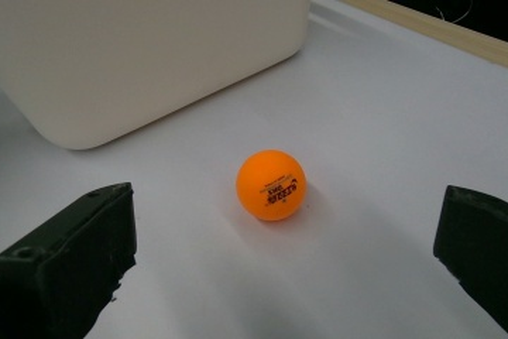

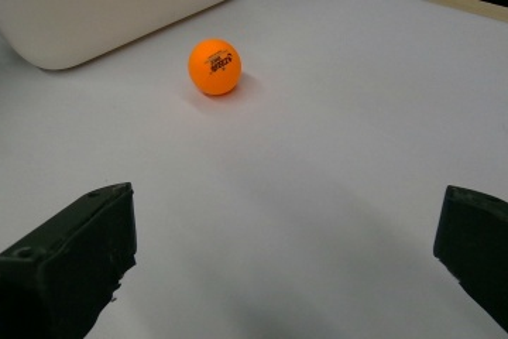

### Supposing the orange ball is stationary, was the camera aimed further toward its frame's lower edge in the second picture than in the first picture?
Yes

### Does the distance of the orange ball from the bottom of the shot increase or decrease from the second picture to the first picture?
Decrease

